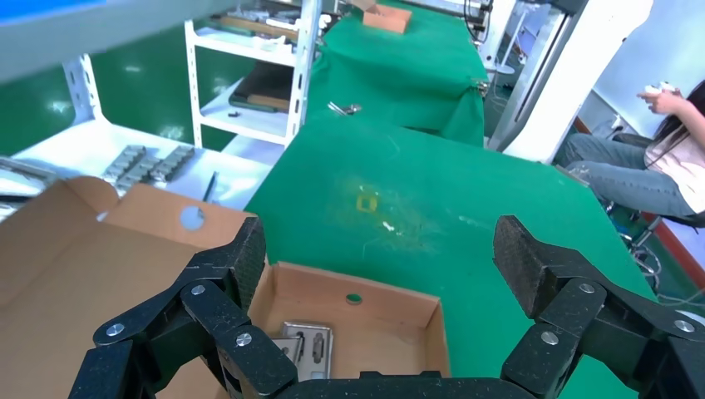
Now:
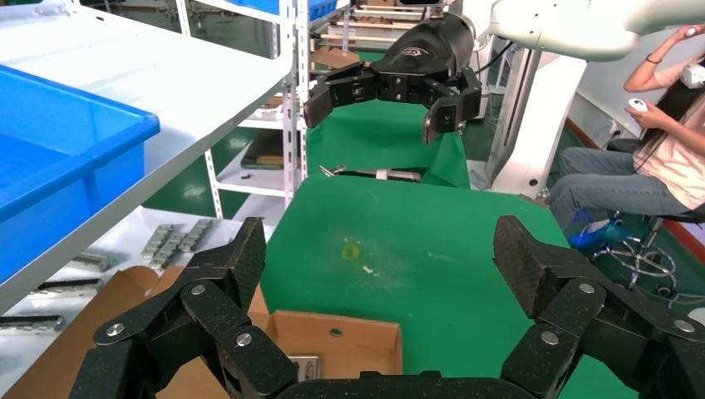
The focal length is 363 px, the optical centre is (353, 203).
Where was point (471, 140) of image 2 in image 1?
hidden
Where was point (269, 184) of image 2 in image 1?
[260, 126]
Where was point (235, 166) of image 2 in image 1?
[222, 102]
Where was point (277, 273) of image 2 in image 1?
[276, 216]
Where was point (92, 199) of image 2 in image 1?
out of view
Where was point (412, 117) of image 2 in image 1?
[431, 69]
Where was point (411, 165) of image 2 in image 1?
[424, 124]
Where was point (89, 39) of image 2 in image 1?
out of view
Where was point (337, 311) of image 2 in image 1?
[351, 272]
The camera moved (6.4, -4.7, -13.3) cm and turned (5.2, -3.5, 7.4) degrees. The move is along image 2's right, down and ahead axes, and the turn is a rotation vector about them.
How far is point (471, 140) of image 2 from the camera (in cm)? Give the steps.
Same point in image 1: hidden, so can't triangulate
Depth ≈ 315.0 cm
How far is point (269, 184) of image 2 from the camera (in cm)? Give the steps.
Same point in image 1: (260, 126)
Lens distortion: small
Without the rotation = (260, 126) rotated by (-5.2, 3.5, -7.4) degrees = (278, 171)
Parallax in y = 171 − 184 = -13 px
Pixels from centre = 171 − 203 = -32 px
Depth = (focal length × move down − pixels from centre × move ahead) ÷ parallax = (363 × (-4.7) − (-32) × (-13.3)) ÷ (-13) = (-1706.1 − 425.6) ÷ (-13) = -2131.7 ÷ (-13) = 164.0 cm
